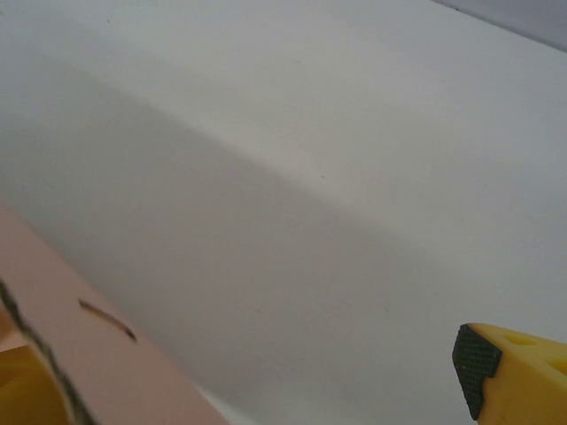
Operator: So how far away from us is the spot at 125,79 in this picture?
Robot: 0.267 meters.
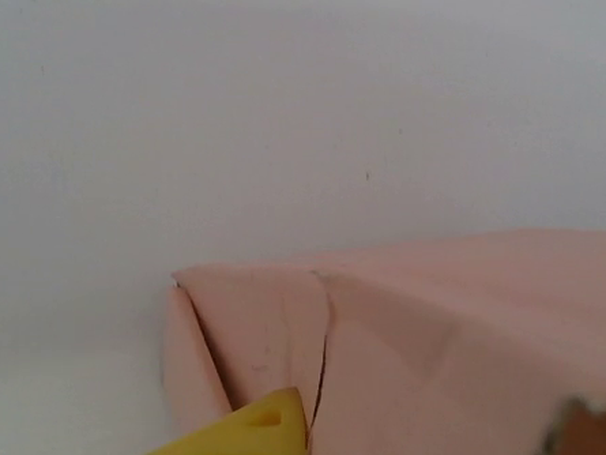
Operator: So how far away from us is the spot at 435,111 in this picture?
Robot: 0.243 meters.
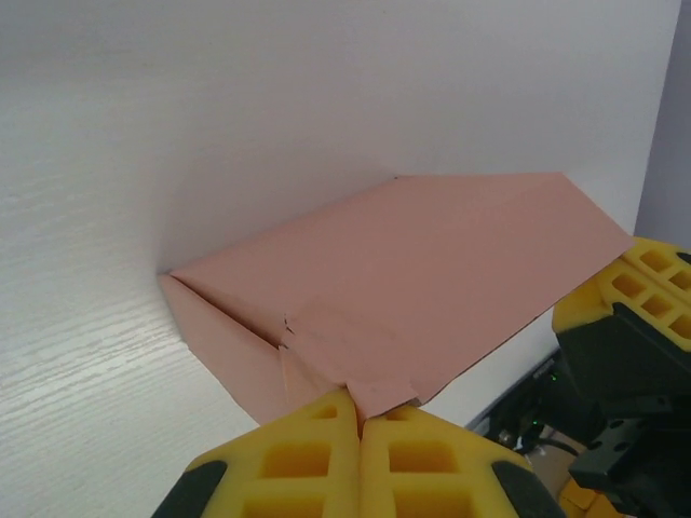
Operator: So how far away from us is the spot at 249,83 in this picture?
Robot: 0.181 meters.
